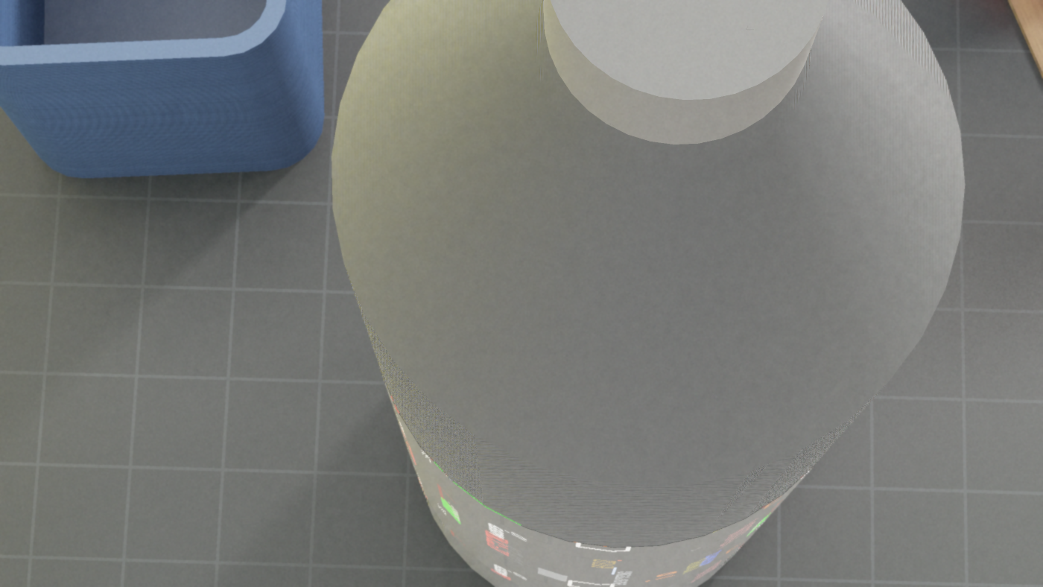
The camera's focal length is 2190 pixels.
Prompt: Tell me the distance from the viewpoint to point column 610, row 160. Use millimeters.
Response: From where the picture was taken, point column 610, row 160 is about 249 millimetres away.

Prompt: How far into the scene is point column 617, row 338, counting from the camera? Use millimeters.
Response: Point column 617, row 338 has a depth from the camera of 271 millimetres.

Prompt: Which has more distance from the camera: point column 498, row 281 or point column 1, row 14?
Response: Between point column 1, row 14 and point column 498, row 281, the more distant from the lens is point column 1, row 14.

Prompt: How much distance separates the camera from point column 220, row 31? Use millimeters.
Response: Point column 220, row 31 sits 550 millimetres from the camera.

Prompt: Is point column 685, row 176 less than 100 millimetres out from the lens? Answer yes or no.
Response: No

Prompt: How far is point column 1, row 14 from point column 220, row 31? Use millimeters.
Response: Going straight from point column 1, row 14 to point column 220, row 31 covers 64 millimetres.

